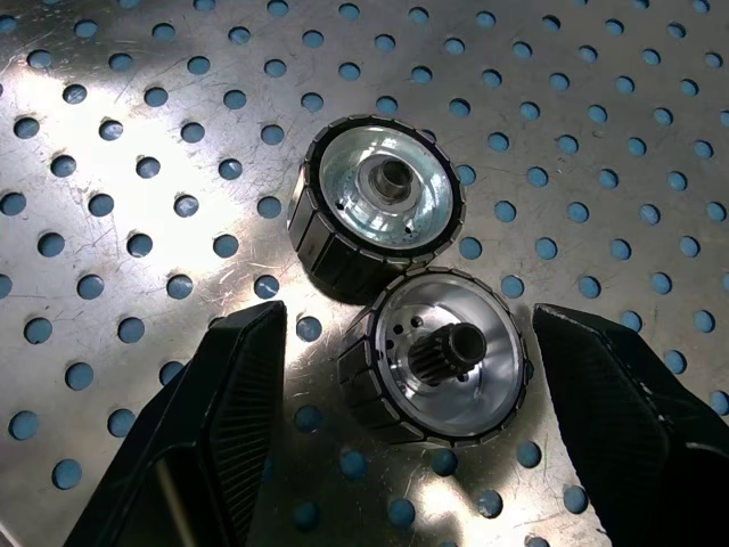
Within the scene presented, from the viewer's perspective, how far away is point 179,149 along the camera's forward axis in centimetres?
13.1

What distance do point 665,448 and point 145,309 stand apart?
0.113 m

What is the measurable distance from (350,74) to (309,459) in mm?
120

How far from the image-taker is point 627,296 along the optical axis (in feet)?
0.464

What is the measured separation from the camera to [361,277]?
0.113 metres

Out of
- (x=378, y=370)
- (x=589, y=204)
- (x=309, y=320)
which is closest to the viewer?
(x=378, y=370)

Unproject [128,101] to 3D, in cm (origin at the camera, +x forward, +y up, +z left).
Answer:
(13.3, 5.3, 6.9)

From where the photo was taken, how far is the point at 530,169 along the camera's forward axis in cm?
14.9

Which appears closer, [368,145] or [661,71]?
[368,145]

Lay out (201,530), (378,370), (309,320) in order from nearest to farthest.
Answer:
(201,530) → (378,370) → (309,320)

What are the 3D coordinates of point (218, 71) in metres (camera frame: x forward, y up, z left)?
(0.140, 0.066, 0.044)

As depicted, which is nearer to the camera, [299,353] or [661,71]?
[299,353]

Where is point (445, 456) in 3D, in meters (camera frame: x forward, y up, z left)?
(0.117, -0.047, -0.023)

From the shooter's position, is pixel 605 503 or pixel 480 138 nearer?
pixel 605 503

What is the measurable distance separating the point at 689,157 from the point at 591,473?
142 millimetres

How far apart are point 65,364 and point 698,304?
0.617ft

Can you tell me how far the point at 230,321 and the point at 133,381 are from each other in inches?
1.66

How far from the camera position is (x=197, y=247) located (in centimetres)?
12.2

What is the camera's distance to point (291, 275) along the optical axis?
124mm

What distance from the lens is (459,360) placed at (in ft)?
0.307

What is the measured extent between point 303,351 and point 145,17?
0.392 ft

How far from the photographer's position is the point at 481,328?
0.104 m

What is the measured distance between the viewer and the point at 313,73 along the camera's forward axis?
14.5 cm
